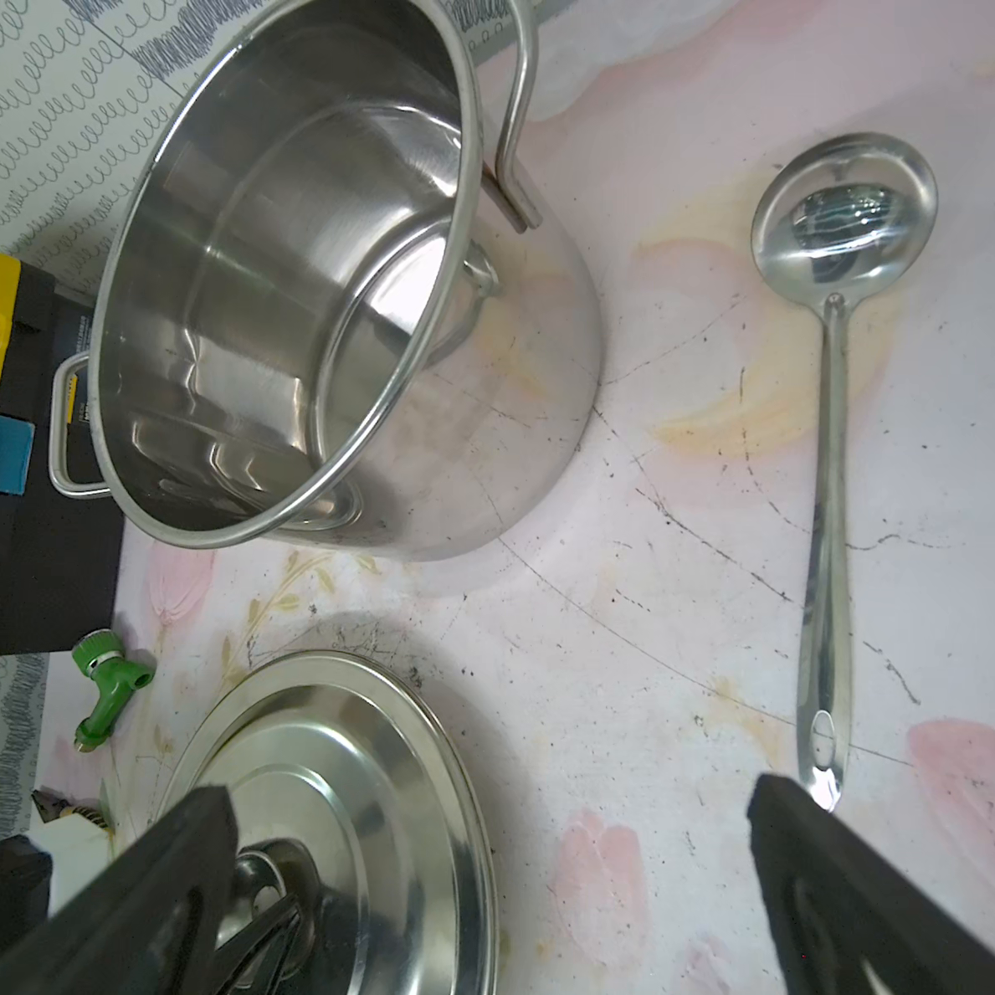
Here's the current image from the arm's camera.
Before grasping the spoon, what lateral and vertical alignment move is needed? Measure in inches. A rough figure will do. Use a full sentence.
Lining the jaws up with the spoon requires a translation of 6 inches right and 3 inches up.
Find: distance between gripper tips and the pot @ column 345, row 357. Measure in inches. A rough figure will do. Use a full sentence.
The gap between the jaw tips and the pot is about 16 inches.
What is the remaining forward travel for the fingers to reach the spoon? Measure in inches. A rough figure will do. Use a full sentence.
The fingertips would draw even with the spoon after a forward move of 9 inches.
